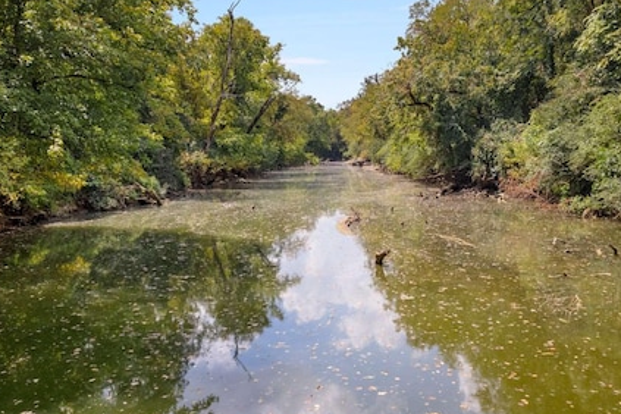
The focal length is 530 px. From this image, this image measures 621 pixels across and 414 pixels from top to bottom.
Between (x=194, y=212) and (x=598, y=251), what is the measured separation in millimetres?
18561

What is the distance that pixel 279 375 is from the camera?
7622mm

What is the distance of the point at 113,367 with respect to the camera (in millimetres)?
7909

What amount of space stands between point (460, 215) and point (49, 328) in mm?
18294

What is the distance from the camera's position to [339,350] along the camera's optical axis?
8532mm

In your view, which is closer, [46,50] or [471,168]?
[46,50]

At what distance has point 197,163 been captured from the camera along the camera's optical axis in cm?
4057

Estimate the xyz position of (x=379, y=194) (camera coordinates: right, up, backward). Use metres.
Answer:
(4.77, 0.86, -35.78)

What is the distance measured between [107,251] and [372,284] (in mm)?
8701

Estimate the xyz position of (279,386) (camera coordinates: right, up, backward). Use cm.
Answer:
(-40, -244, -722)

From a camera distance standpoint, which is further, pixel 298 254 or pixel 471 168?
pixel 471 168

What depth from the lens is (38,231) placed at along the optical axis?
66.6ft

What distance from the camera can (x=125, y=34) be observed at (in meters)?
18.4

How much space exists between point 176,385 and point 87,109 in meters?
11.8

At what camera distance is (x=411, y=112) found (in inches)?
1516

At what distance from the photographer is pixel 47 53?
14866mm

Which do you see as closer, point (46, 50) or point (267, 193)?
point (46, 50)

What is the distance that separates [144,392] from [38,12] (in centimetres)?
1127

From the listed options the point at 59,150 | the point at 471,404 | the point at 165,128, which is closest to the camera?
the point at 471,404

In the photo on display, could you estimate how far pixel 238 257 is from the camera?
15.8 meters

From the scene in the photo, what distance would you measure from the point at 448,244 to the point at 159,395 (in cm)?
1152

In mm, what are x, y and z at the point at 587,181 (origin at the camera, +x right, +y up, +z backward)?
(12374, 1146, -22534)

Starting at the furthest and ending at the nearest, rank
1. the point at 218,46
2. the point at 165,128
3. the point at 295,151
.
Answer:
the point at 295,151
the point at 218,46
the point at 165,128
